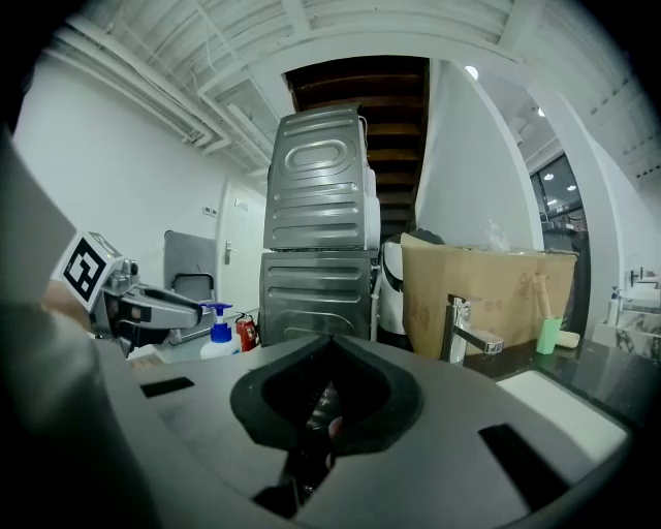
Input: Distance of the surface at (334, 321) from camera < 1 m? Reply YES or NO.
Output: YES
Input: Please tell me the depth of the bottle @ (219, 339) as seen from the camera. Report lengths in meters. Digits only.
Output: 0.18
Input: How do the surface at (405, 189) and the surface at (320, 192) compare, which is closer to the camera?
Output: surface at (320, 192)
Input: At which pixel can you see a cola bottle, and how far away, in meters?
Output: not in frame
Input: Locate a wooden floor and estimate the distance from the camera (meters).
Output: not in this picture
